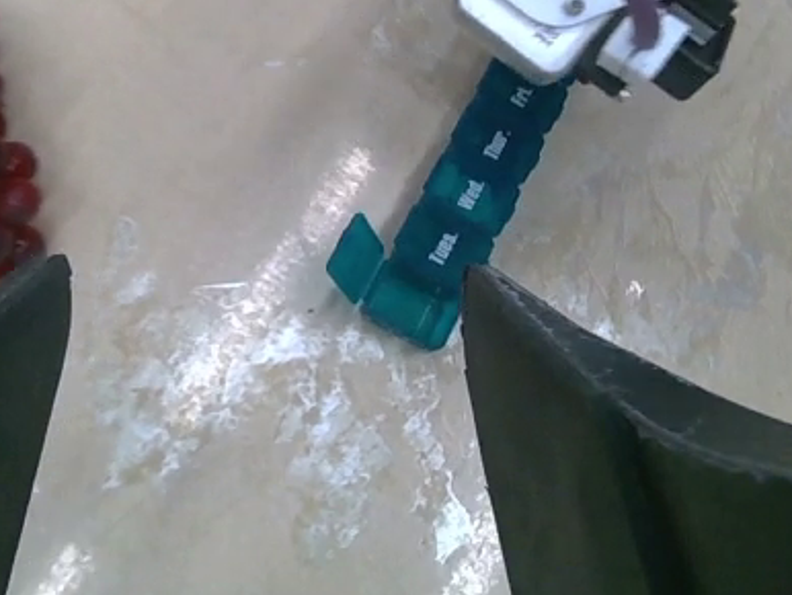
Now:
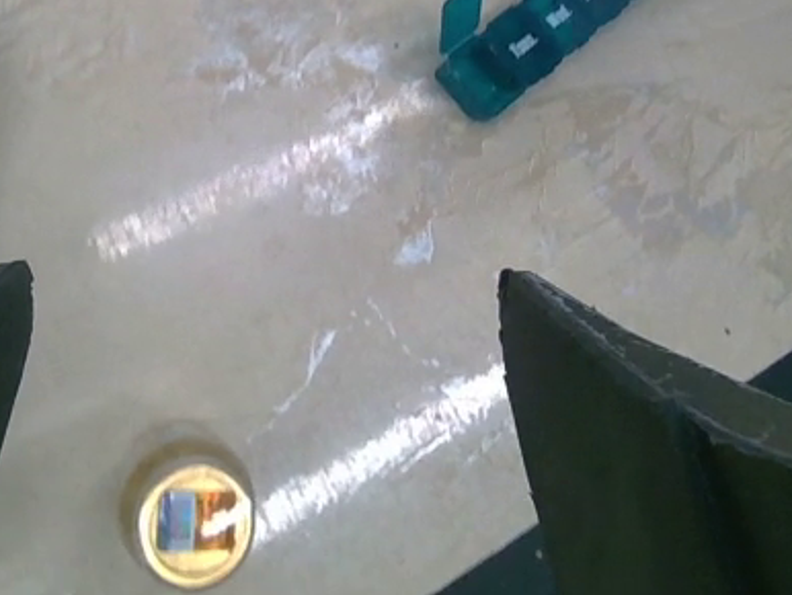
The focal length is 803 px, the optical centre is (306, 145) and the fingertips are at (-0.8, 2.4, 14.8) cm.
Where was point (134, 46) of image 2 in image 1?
[40, 487]
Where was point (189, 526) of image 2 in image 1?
out of view
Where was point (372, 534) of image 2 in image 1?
out of view
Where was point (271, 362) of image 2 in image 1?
out of view
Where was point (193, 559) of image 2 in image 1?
out of view
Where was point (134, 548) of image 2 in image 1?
out of view
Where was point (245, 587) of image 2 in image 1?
out of view
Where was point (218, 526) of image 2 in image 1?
out of view
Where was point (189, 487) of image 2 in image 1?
out of view
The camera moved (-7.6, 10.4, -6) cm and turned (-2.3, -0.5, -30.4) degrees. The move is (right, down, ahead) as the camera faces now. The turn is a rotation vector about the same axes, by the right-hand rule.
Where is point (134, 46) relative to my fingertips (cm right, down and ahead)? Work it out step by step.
Match in image 1: (40, 487)
Lens distortion: small
With the camera's turn undone = (40, 487) rotated by (2.3, 0.5, 30.4) degrees = (-75, 274)
Parallax in y = 274 - 46 = 228 px
Pixels from centre = 274 - 145 = 129 px
Depth = (focal length * move down - pixels from centre * move ahead) / parallax = (803 * 10.4 - 129 * (-6)) / 228 = (8351.2 - (-774)) / 228 = 9125.2 / 228 = 40.0 cm
Right of the camera = (x - centre x) * depth / focal length = (134 - 306) * 40.0 / 803 = -8.6 cm
Down from the camera = (y - centre y) * depth / focal length = (46 - 145) * 40.0 / 803 = -4.9 cm
Offset = (right, down, depth) - fingertips = (-8.6, -4.9, 40.0) - (-0.8, 2.4, 14.8) = (-7.8, -7.3, 25.2) cm
Would closing now pinch that exact spot? no
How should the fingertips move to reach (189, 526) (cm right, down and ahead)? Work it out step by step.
Match in image 1: out of view, so can't triangulate
Depth by eye ~ 25.7 cm
Right of the camera = (x - centre x) * depth / focal length = (189 - 306) * 25.7 / 803 = -3.7 cm
Down from the camera = (y - centre y) * depth / focal length = (526 - 145) * 25.7 / 803 = 12.2 cm
Offset = (right, down, depth) - fingertips = (-3.7, 12.2, 25.7) - (-0.8, 2.4, 14.8) = (-2.9, 9.8, 10.9) cm
Would closing now pinch that exact spot? no
